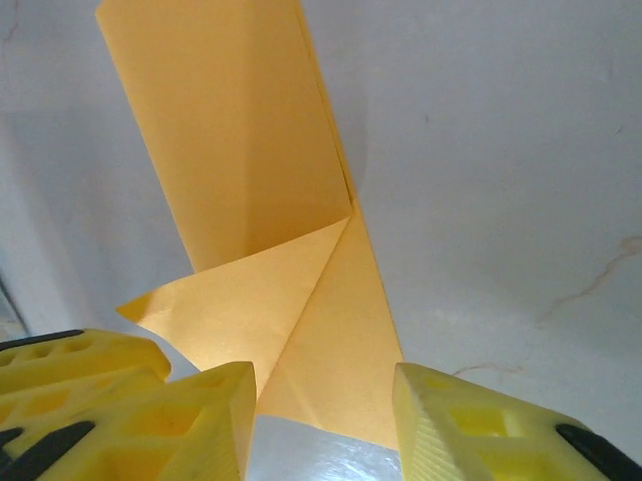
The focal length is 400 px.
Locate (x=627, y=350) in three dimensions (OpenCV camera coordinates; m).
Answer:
(0.070, 0.025, 0.089)

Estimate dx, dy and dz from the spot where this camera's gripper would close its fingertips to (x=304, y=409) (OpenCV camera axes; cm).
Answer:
(-0.8, 4.2, 8.3)

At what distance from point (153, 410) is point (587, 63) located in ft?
0.343

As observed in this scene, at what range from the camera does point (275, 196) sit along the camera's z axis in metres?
0.139

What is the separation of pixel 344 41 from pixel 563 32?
50mm

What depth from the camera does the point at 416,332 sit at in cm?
12.3

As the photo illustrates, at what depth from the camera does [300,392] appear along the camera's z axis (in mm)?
174

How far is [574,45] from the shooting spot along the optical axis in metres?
0.075

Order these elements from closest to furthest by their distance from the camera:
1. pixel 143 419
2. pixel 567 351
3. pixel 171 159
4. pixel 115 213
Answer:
1. pixel 143 419
2. pixel 567 351
3. pixel 171 159
4. pixel 115 213

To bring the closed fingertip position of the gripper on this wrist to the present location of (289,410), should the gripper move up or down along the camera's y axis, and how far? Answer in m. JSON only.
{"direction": "down", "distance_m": 0.046}

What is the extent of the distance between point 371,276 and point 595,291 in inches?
2.33

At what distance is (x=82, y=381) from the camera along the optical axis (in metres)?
0.118

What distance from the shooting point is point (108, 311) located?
0.286 m

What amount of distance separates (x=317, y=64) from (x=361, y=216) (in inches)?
1.79

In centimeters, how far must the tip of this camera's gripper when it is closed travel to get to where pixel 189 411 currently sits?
3.4

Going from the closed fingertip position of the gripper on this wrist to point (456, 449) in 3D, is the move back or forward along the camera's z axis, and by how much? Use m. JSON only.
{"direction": "back", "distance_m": 0.036}

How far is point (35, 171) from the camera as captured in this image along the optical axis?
0.275m

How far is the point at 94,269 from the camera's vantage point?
0.273m

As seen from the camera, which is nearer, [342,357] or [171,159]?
[342,357]

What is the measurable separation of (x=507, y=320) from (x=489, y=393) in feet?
0.113

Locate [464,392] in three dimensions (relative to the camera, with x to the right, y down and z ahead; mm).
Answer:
(28, 29, 75)

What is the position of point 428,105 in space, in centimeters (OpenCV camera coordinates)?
(2.7, -3.3, 9.6)

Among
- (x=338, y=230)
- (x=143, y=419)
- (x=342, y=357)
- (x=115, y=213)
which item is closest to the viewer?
(x=143, y=419)

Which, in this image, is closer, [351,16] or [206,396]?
[206,396]

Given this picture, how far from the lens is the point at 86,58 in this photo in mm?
181

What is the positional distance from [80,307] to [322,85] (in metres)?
0.306
